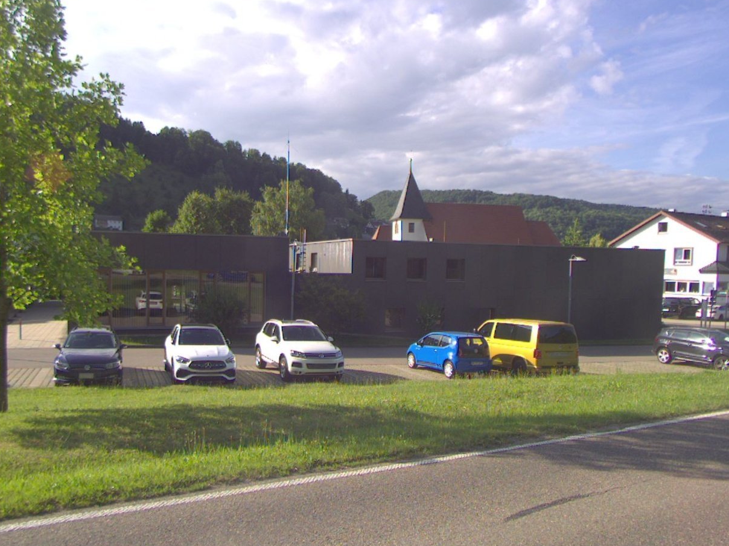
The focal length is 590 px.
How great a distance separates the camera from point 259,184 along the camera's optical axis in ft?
239

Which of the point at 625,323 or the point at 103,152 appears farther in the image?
the point at 625,323

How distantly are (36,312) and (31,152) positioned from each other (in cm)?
3266

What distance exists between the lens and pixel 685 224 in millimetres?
62672

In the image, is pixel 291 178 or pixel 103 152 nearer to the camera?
pixel 103 152

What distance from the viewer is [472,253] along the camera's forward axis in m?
35.8

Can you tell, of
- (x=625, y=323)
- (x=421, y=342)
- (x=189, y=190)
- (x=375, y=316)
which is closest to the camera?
(x=421, y=342)

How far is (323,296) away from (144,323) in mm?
8995

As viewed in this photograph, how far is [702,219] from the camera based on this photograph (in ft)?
216

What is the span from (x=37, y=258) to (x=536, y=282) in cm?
3310

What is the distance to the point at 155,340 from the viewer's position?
2573cm

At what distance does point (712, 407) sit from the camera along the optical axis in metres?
8.94

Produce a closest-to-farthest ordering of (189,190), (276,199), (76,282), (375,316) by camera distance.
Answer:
(76,282), (375,316), (189,190), (276,199)

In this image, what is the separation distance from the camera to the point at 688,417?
8.08 meters

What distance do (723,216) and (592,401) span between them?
70168mm

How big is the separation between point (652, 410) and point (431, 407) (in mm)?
3084

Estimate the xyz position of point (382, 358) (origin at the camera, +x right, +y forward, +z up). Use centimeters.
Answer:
(67, 2400, -331)

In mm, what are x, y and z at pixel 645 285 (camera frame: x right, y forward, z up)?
(18148, 41309, -832)

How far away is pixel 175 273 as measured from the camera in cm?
3807

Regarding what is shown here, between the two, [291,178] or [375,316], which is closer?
[375,316]

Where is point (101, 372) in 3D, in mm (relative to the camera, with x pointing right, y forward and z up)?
(-7173, 15418, -2602)

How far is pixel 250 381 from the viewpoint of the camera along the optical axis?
1661 cm

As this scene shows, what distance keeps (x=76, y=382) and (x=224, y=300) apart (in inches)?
510
